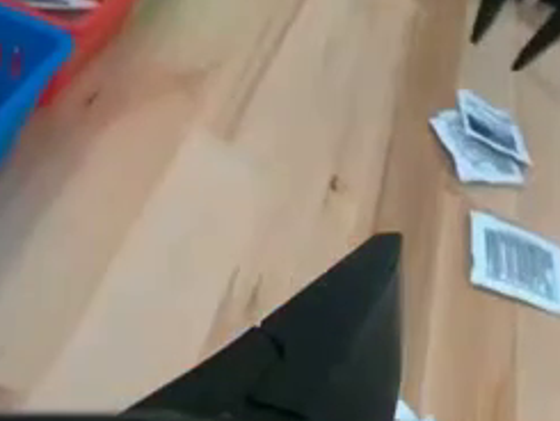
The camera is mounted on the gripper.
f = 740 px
Operator: I need to know if point (133,143) is closer than 10 inches to the camera.
A) Yes B) No
Robot: B) No
Operator: I need to know if point (353,236) is closer than 6 inches to the camera.
A) No B) Yes
Robot: A) No
Operator: I need to know if point (442,316) is closer than 5 inches to the camera.
A) Yes B) No
Robot: B) No
Operator: I need to know if point (60,277) is closer than 20 inches to the camera.
A) No B) Yes
Robot: B) Yes
Operator: I need to know if point (396,264) is closer than 7.6 inches to the camera.
A) Yes B) No
Robot: A) Yes
Operator: I need to know if point (449,218) is closer than 7 inches to the camera.
A) Yes B) No
Robot: B) No
Operator: Camera distance of point (252,280)?
A) 21.5 inches B) 64.8 inches C) 12.4 inches D) 37.3 inches
Robot: C) 12.4 inches
Operator: Determine the distance from point (60,277) to point (449,218).
A) 7.3 inches B) 3.8 inches C) 26.4 inches D) 13.9 inches
Robot: A) 7.3 inches
